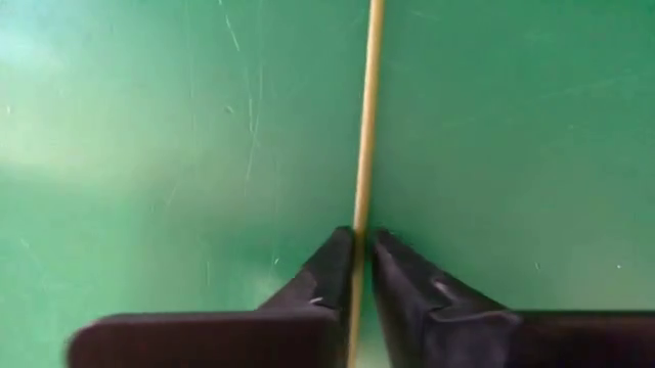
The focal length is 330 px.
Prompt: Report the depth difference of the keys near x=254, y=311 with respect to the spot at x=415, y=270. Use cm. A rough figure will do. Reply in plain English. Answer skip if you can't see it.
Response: skip

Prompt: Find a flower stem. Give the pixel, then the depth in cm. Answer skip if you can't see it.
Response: x=364, y=123, 11 cm

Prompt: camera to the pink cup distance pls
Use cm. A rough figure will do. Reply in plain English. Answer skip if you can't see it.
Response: skip

